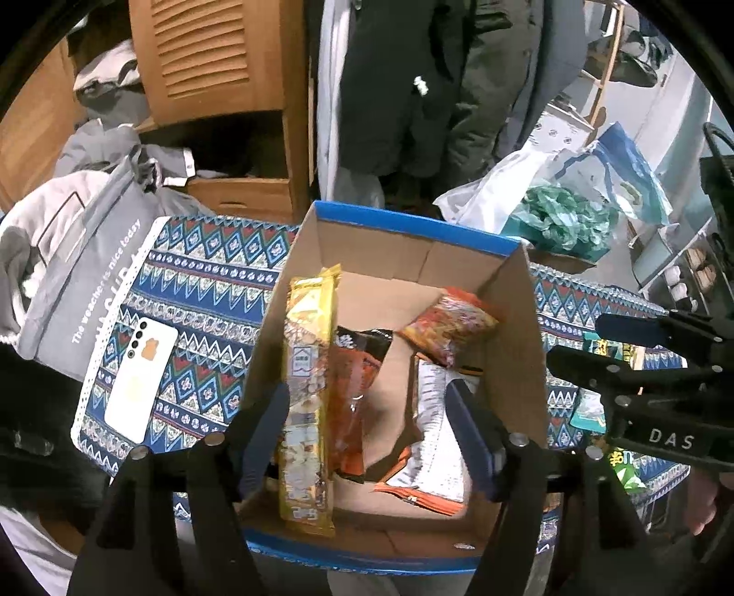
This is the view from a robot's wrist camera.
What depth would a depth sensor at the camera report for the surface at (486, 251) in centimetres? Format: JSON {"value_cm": 28.1}
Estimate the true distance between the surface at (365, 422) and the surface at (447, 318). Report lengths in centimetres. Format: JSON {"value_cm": 13.6}
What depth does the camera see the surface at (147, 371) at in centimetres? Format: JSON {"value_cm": 27.0}
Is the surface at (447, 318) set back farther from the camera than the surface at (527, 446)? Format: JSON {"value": true}
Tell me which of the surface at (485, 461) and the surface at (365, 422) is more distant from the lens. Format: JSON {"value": "surface at (365, 422)"}
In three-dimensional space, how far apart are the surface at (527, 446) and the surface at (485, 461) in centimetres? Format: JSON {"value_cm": 1.4}
